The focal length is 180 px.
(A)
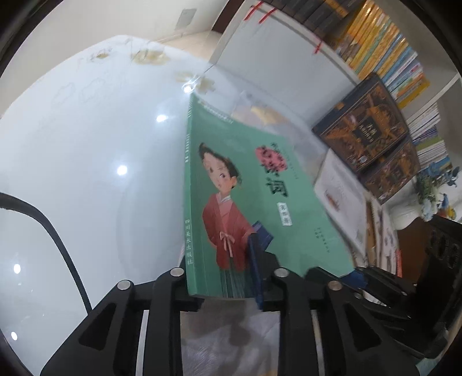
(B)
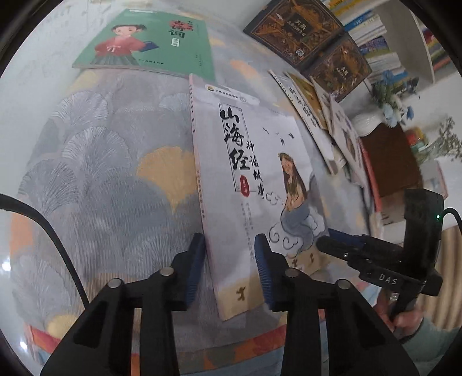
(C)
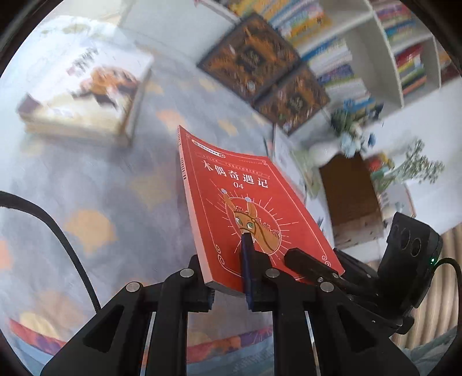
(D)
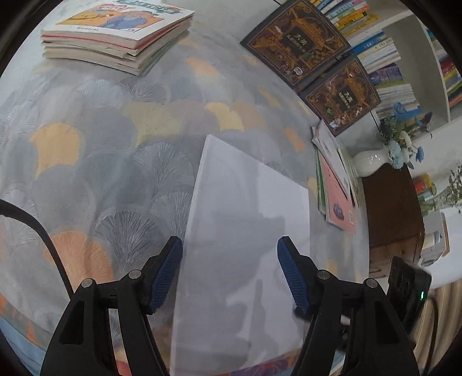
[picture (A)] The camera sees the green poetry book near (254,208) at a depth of 0.15 metres.
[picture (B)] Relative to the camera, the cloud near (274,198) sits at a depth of 0.17 metres.
